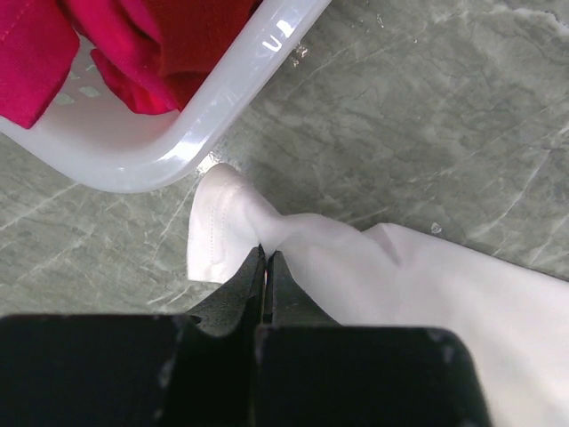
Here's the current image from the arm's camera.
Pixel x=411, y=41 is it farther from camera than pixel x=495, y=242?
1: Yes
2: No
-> 2: No
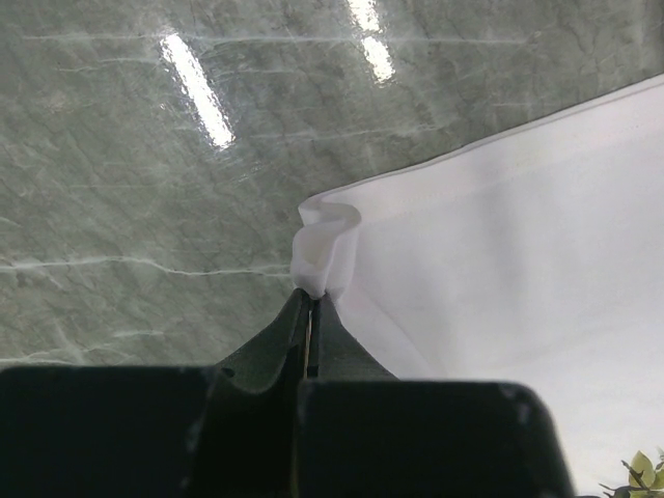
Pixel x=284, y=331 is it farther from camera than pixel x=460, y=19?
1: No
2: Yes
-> 1: No
